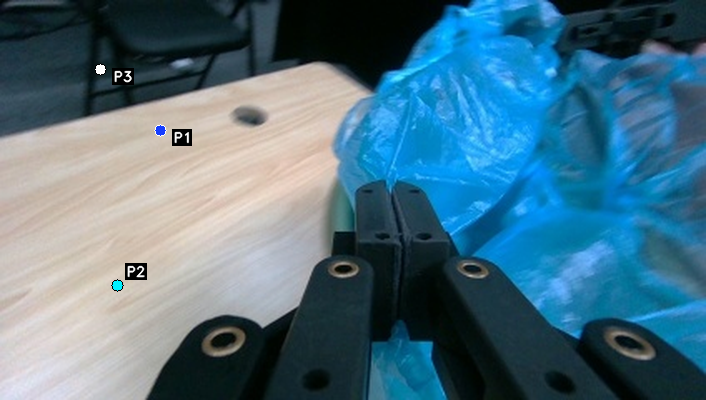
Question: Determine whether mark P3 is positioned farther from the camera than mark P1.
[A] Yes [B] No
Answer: [A]

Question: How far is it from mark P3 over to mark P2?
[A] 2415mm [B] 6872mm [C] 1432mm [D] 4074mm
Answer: [C]

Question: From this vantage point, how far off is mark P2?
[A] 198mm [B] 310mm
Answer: [B]

